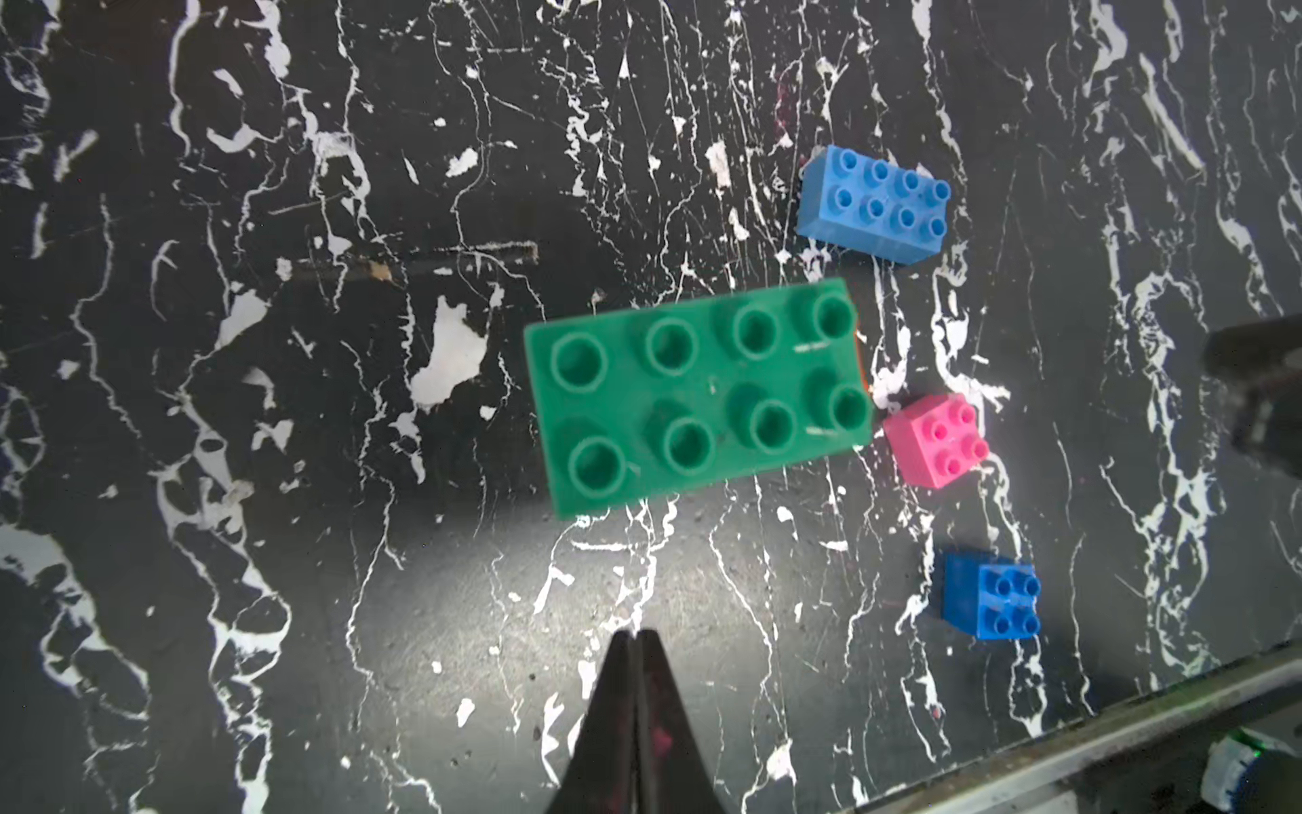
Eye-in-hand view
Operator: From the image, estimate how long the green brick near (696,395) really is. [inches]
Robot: Best guess, 2.4 in.
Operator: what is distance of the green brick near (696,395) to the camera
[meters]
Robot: That's 0.082 m.
